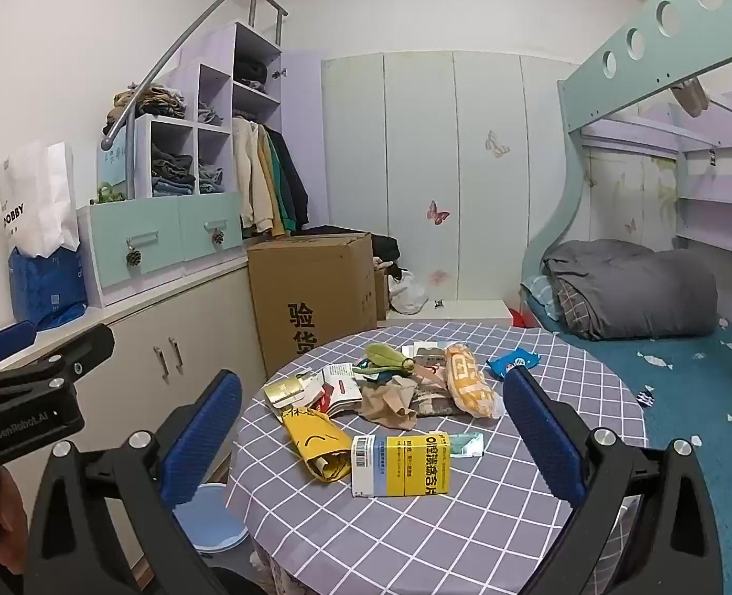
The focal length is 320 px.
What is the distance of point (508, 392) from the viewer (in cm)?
10.5

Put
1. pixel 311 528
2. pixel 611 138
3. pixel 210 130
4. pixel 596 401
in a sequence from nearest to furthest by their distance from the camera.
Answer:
pixel 311 528
pixel 596 401
pixel 210 130
pixel 611 138

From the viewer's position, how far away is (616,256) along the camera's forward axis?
1245 millimetres

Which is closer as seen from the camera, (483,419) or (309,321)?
(483,419)

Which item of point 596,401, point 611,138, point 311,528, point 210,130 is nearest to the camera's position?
point 311,528

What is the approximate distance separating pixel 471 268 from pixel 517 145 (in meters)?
0.75

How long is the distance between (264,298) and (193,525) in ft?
2.96

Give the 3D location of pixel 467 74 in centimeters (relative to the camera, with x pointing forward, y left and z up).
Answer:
(142.8, -56.6, 123.4)

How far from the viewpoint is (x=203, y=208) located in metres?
1.09

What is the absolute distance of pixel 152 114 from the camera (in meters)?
0.81

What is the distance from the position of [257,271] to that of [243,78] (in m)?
1.10

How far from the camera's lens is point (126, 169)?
0.77m

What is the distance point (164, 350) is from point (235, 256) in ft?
1.97

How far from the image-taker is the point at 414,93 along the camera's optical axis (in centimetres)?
153.1

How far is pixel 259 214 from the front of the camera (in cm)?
135.2

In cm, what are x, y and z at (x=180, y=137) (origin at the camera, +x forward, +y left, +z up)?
(101.2, 74.0, 61.8)

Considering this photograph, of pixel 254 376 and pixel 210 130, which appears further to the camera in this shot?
pixel 254 376

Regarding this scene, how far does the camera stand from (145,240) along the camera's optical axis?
0.84 metres

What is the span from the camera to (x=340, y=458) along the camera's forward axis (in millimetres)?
303

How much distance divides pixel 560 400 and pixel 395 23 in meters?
2.05

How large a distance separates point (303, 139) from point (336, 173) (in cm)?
28.0

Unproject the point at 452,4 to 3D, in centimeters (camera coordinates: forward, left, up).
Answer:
(128.5, -51.3, 173.9)

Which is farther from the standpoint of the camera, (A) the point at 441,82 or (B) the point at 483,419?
(A) the point at 441,82
